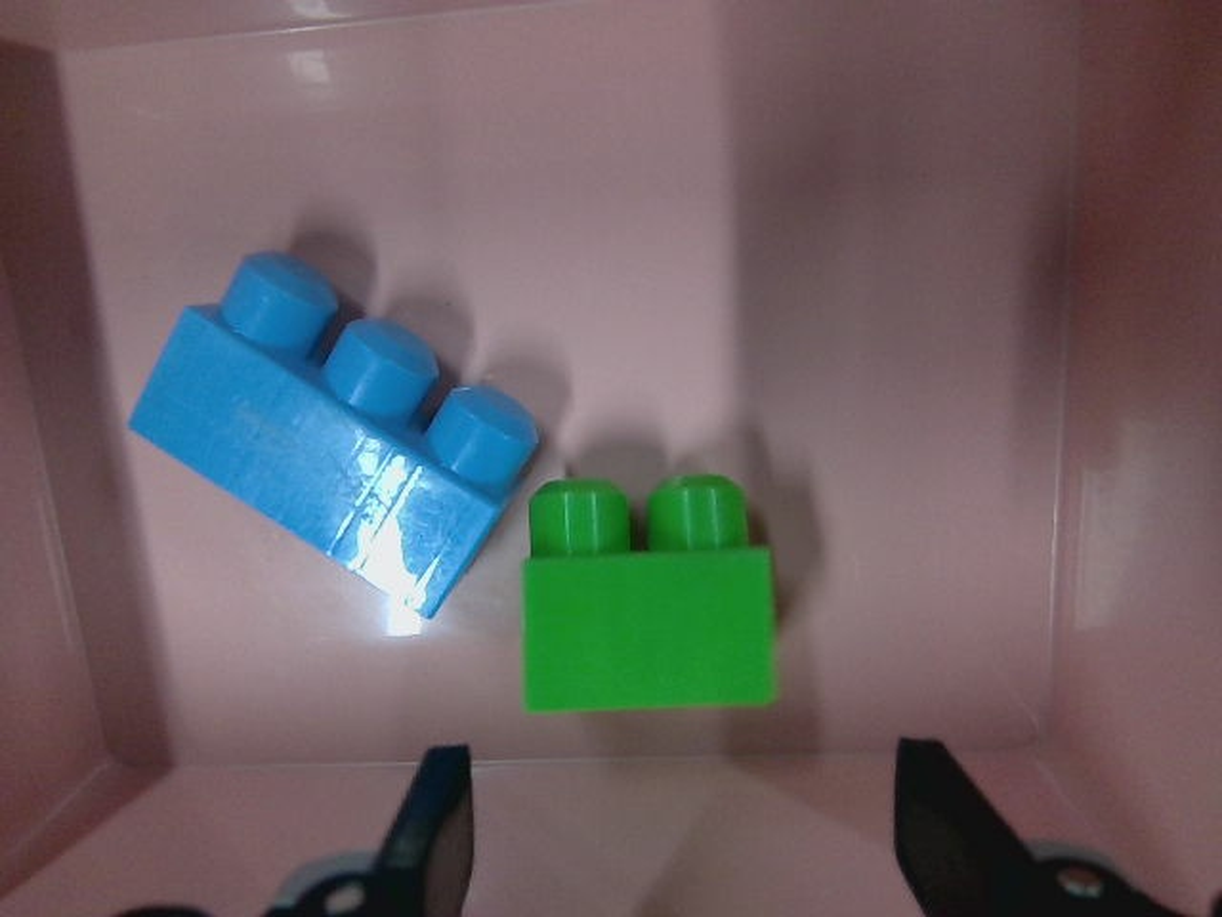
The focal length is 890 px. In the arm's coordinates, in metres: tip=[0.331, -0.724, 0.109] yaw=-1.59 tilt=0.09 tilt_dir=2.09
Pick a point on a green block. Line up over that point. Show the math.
Green block: at (663, 625)
Where the gripper would land: (682, 649)
Gap right in the picture: about -0.005 m
Gap up in the picture: about 0.006 m
Picture right, in the arm's axes = (cos(yaw), sin(yaw)) = (cos(-1.59), sin(-1.59)) = (-0.019, -1.000)
Picture up, in the arm's axes = (-sin(yaw), cos(yaw)) = (1.000, -0.019)
Move = gap right * picture right + gap up * picture up = -0.005 * (-0.019, -1.000) + 0.006 * (1.000, -0.019) = (0.006, 0.005) m
Goal = tip + move = (0.331, -0.724) + (0.006, 0.005) = (0.337, -0.719) m
Distance to move = sqrt(0.006^2 + 0.005^2) = 0.008 m
Already lined up (within 0.02 m)? 0.008 < 0.02, so yes
